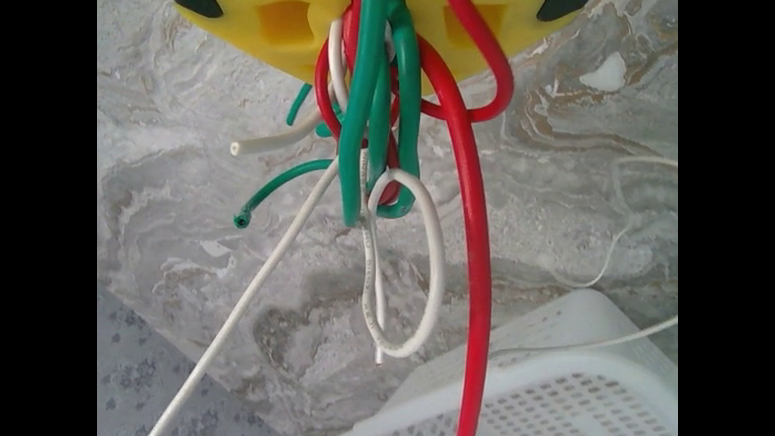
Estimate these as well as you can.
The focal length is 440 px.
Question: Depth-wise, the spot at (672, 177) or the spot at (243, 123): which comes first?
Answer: spot at (672, 177)

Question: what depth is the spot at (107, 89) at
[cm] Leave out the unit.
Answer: 36.1

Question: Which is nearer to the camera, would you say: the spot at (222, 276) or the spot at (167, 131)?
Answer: spot at (167, 131)

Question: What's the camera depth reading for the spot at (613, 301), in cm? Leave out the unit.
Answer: 29.8

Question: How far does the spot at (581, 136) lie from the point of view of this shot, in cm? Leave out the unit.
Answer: 24.7

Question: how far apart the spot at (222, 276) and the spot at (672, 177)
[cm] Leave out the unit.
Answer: 39.5

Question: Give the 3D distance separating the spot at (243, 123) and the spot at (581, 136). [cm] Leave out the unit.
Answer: 23.5

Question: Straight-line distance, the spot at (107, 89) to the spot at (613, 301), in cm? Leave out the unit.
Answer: 42.7

